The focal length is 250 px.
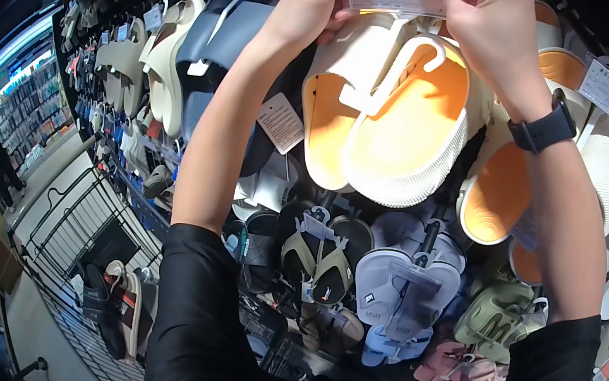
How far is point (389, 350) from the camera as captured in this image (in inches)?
24.75

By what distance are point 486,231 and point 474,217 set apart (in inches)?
0.99

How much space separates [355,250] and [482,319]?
31.1 centimetres

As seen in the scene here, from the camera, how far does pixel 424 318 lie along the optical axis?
45.5 cm

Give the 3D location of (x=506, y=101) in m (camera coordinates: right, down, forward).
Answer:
(0.141, -0.067, 0.130)

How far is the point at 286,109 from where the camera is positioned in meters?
0.297

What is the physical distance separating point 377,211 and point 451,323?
0.518m

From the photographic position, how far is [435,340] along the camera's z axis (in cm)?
62.8

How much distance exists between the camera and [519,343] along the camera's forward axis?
0.187 m

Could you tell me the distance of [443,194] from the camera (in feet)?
1.415

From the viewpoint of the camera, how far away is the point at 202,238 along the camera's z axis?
262 mm

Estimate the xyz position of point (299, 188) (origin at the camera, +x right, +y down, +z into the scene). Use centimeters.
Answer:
(-1.3, -0.5, 60.1)

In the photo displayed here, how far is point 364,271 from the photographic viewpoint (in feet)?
1.560

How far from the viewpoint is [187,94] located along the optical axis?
0.368 meters

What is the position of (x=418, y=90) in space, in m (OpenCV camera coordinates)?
(0.117, -0.108, 0.234)
